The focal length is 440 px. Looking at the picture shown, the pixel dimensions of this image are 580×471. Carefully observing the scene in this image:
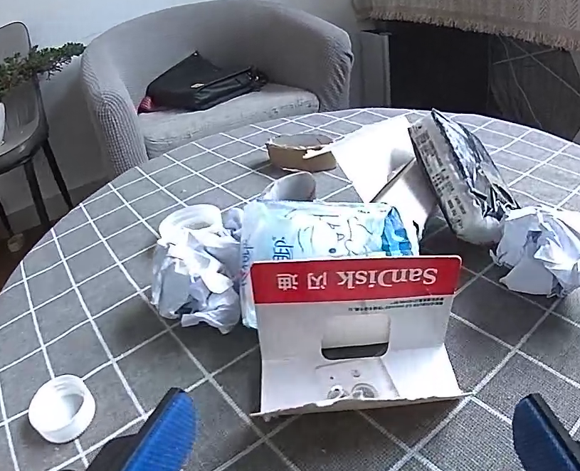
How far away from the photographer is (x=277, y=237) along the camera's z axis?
18.0 cm

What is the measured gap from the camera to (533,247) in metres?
0.159

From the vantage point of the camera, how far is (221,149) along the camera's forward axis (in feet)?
1.322

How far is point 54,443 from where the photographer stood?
15.0 centimetres

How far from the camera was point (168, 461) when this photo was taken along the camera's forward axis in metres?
0.093

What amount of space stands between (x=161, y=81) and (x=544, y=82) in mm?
1321

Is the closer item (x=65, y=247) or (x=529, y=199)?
(x=529, y=199)

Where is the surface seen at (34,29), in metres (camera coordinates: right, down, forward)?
(-0.959, -0.766, 1.278)

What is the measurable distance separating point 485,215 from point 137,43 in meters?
1.434

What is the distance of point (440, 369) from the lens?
0.156 meters

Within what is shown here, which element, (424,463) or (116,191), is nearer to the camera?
(424,463)

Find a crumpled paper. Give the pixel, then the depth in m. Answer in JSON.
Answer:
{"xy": [197, 277], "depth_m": 0.183}

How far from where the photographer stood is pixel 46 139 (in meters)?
1.398

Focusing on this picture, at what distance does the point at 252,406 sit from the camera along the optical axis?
0.518 ft

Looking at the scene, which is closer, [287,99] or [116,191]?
[116,191]

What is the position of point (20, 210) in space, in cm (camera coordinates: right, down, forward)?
(-112.6, -12.8, 156.7)

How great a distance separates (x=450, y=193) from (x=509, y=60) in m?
1.625

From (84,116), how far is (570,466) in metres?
1.710
